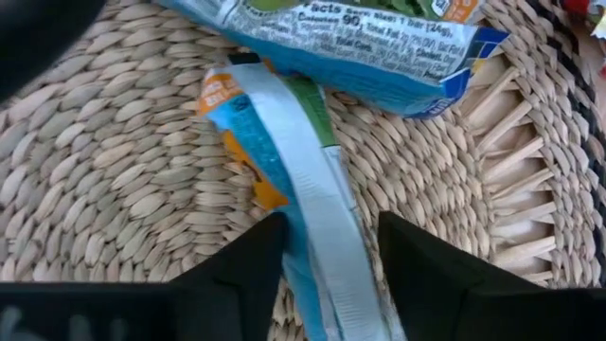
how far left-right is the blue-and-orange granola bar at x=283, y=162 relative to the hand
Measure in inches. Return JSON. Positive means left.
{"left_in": 0.7}
